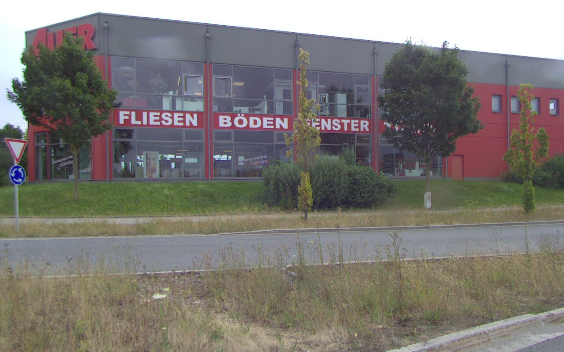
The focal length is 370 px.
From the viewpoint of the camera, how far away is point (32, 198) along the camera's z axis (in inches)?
702

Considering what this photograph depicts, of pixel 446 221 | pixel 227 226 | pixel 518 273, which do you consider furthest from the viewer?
pixel 446 221

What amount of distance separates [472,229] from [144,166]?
2141 cm

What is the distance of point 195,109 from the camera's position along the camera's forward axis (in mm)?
25975

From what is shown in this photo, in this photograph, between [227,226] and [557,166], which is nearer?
[227,226]

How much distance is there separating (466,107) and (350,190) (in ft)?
28.7

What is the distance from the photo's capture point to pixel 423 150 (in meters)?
24.9

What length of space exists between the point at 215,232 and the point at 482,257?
22.1ft

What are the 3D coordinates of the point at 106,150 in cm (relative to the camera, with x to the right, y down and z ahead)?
(-1161, -163, 2410)

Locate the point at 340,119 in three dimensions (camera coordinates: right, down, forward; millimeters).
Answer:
(4577, -4242, 29492)

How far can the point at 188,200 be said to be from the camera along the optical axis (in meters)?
18.7

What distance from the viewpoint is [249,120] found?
27206mm

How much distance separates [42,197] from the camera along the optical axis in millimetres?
17957

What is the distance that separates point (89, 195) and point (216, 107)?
12.1m

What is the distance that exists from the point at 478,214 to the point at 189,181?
617 inches

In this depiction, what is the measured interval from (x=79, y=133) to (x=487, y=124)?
106 feet

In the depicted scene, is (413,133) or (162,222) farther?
(413,133)

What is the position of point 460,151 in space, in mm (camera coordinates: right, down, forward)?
(15405, -2053, 32893)

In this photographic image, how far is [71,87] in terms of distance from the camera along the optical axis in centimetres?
1686

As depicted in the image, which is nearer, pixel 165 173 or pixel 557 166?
pixel 165 173

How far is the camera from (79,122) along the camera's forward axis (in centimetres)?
1679

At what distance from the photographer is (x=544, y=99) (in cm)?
3599

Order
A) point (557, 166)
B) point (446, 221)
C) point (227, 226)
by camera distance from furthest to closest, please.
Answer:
point (557, 166)
point (446, 221)
point (227, 226)
